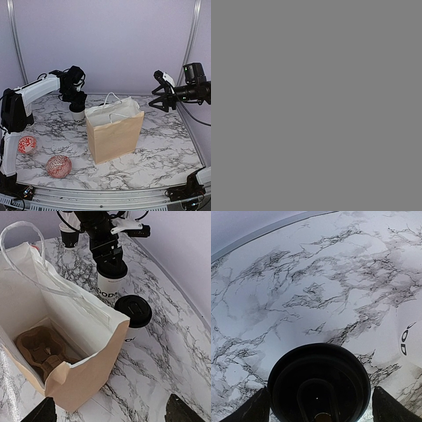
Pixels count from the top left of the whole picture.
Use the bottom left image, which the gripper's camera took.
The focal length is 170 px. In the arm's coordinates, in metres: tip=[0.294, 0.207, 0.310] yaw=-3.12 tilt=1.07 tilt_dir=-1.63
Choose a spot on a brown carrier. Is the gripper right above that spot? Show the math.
Brown carrier: pixel (39, 347)
Going straight down, the gripper lands at: (91, 420)
Gap right in the image ≈ -0.139 m
Gap up in the image ≈ 0.169 m
Image right, in the arm's axes = (cos(yaw), sin(yaw)) = (cos(-3.12), sin(-3.12)) = (-1.000, -0.022)
Image up, in the arm's axes = (-sin(yaw), cos(yaw)) = (0.022, -1.000)
Move = gap right × image right + gap up × image up = -0.139 × (-1.000, -0.022) + 0.169 × (0.022, -1.000) = (0.143, -0.166) m
Target = tip + move = (0.294, 0.207) + (0.143, -0.166) = (0.437, 0.041) m
Length of the move = √(0.143² + (-0.166)²) = 0.219 m
Lined up (within 0.02 m)? 0.219 ≥ 0.02, so no
